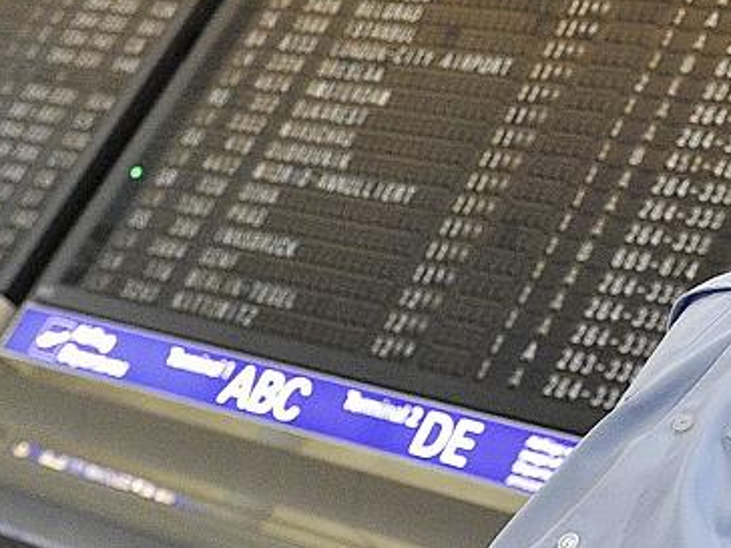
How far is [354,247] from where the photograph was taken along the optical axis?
3.29m

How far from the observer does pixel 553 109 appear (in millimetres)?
3280

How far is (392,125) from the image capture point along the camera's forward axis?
3.44 meters

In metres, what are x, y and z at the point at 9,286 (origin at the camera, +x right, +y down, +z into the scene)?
(-0.64, 0.02, 3.63)

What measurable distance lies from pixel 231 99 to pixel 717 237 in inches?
43.9

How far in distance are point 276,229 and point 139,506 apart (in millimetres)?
567

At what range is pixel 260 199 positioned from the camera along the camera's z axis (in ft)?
11.4

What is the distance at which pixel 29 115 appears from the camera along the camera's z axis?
393 cm

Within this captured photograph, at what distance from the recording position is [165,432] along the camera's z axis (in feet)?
11.2

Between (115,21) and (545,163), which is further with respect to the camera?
(115,21)

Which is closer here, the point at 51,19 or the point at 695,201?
the point at 695,201

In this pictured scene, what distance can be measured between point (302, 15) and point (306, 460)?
99cm

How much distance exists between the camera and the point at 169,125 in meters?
3.73

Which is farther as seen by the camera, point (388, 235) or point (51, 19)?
point (51, 19)

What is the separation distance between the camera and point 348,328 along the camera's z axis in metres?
3.20

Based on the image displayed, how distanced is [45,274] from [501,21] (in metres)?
0.94

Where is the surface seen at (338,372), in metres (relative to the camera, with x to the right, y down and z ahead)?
(-0.04, 0.16, 3.15)

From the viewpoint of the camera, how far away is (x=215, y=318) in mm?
3358

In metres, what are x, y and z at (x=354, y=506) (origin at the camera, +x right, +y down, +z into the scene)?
(-0.02, 0.37, 3.11)

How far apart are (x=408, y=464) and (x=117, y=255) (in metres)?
0.85

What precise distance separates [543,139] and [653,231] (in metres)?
0.33
